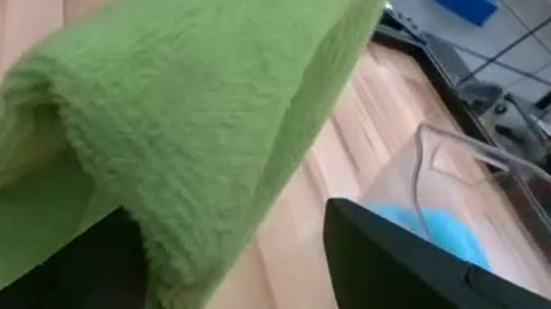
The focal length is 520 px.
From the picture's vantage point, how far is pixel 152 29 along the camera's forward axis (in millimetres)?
88

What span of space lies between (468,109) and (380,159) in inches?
9.52

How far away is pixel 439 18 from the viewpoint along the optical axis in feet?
13.95

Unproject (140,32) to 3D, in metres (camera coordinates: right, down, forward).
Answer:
(-0.023, -0.021, 0.087)

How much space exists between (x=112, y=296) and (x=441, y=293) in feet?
0.14

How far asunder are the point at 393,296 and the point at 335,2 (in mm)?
62

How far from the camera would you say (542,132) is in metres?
3.35

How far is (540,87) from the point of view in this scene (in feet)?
13.76

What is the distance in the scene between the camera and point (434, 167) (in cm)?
60.8

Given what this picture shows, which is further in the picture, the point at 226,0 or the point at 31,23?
the point at 31,23

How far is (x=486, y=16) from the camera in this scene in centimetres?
461.7

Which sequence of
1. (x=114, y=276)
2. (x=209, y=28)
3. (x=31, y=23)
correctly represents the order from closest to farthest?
1. (x=114, y=276)
2. (x=209, y=28)
3. (x=31, y=23)

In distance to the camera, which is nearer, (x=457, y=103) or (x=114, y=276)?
(x=114, y=276)

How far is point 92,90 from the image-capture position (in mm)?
80

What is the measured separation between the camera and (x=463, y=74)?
11.933ft

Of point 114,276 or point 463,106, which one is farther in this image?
point 463,106

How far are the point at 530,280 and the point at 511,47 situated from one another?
4545 mm

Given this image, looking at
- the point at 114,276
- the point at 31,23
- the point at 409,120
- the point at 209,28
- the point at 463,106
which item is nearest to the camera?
the point at 114,276

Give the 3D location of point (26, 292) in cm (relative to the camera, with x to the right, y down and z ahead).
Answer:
(-3.1, 1.7, 6.2)

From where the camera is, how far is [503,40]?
4724 millimetres

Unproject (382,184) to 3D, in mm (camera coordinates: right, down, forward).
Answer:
(82, 24, 435)
